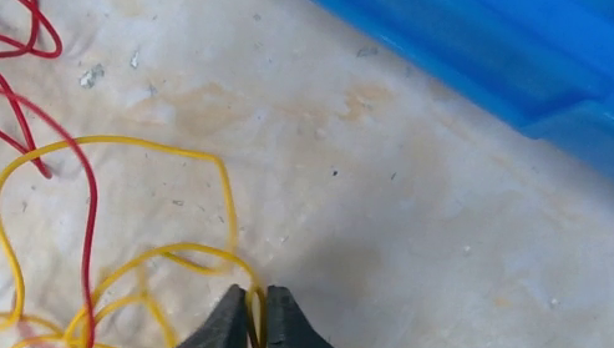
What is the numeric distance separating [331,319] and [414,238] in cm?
3.3

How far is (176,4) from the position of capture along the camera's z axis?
6.70 inches

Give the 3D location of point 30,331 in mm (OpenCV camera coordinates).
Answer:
(-88, 50, 162)

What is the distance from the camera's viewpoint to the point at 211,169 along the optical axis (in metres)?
0.163

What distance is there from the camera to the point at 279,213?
0.524ft

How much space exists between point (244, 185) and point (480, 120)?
7.0cm

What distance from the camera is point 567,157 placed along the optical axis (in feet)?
0.507

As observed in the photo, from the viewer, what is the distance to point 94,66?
0.559ft

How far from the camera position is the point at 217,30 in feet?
0.551

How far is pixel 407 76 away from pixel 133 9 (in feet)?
0.288

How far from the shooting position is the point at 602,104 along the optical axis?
0.102 metres

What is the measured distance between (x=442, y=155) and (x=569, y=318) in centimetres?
5.7

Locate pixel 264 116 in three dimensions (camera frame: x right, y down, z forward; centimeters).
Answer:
(-1.3, -1.7, 16.4)

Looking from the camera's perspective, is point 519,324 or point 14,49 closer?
point 519,324

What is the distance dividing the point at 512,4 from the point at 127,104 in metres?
0.114

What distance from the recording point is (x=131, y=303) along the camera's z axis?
0.526 feet

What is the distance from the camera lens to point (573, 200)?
153mm

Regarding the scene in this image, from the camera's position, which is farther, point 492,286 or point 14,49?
point 14,49

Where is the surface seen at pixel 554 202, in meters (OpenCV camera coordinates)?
(0.069, 0.008, 0.153)
